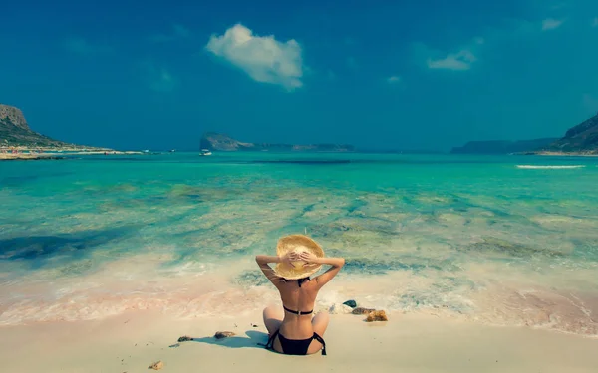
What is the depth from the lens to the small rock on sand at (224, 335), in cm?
692.8
